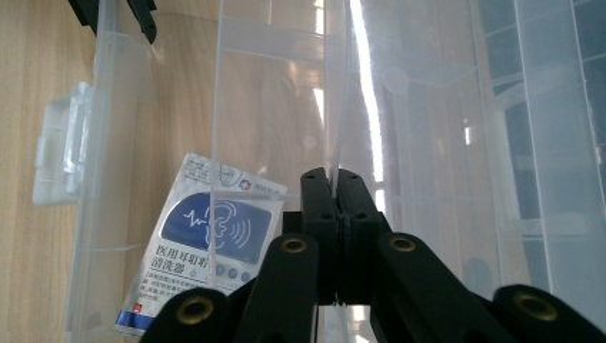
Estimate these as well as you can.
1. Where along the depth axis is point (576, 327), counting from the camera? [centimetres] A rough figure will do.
5
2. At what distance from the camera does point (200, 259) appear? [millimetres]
229
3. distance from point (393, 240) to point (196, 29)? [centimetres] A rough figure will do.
30
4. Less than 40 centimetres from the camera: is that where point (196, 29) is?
Yes.
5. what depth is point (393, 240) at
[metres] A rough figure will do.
0.07
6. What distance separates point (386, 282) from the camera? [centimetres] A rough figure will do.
7
